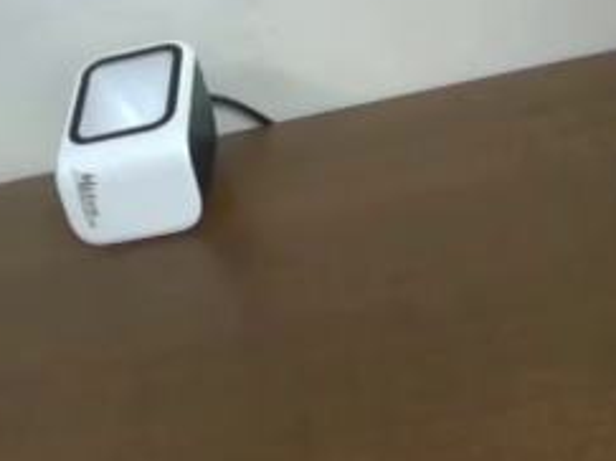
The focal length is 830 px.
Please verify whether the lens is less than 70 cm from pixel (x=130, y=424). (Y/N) Y
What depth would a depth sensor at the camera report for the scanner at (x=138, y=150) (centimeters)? The depth of the scanner at (x=138, y=150) is 49.8 cm.
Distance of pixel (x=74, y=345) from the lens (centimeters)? Measured from the camera, pixel (x=74, y=345) is 44.2 cm away.
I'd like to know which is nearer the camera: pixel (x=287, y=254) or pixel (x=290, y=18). Of the two, pixel (x=287, y=254) and pixel (x=290, y=18), the one nearest the camera is pixel (x=287, y=254).
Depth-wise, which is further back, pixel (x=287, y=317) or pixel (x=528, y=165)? Given pixel (x=287, y=317) and pixel (x=528, y=165), the farther one from the lens is pixel (x=528, y=165).
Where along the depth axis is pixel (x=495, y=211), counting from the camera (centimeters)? The distance between the lens and pixel (x=495, y=211) is 45.3 cm.
